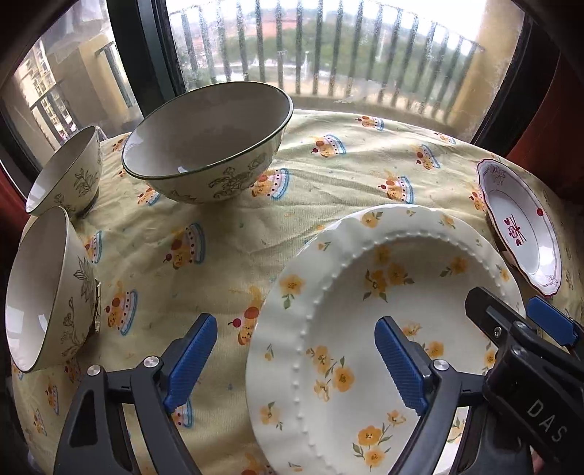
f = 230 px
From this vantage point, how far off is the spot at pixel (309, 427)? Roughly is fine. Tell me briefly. The depth of the spot at pixel (309, 427) is 84 millimetres.
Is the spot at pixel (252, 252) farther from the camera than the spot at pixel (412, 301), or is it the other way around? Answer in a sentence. Of the spot at pixel (252, 252) and the spot at pixel (412, 301), the camera is farther from the spot at pixel (252, 252).
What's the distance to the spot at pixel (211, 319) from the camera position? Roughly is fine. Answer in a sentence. The distance between the lens and the spot at pixel (211, 319) is 108 millimetres.
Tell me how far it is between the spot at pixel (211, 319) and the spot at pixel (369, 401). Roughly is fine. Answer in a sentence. Measured point to point, the spot at pixel (211, 319) and the spot at pixel (369, 401) are 103 millimetres apart.
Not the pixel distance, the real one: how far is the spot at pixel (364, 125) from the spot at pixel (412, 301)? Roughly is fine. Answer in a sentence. The straight-line distance between the spot at pixel (364, 125) and the spot at pixel (412, 301) is 211 millimetres.
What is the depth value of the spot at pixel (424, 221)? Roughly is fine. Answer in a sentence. Relative to the camera, the spot at pixel (424, 221) sits at a depth of 131 millimetres.
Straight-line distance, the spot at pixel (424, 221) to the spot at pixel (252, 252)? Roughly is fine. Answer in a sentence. The direct distance between the spot at pixel (424, 221) and the spot at pixel (252, 252) works out to 120 millimetres.
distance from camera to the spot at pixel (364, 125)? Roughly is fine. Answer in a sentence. Along the camera's viewing axis, the spot at pixel (364, 125) is 230 millimetres out.
